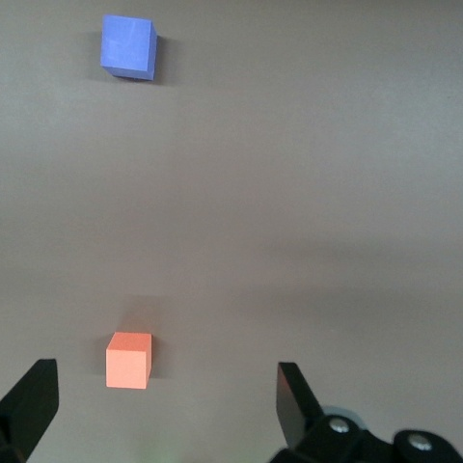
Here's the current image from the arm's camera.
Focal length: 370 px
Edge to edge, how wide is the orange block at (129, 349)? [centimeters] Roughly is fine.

Somewhere near 7 centimeters.

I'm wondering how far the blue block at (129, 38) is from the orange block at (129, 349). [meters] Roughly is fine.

Just about 0.43 meters.

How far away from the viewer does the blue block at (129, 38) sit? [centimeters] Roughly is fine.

About 46 centimeters.

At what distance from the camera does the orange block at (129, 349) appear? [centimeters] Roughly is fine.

About 57 centimeters.

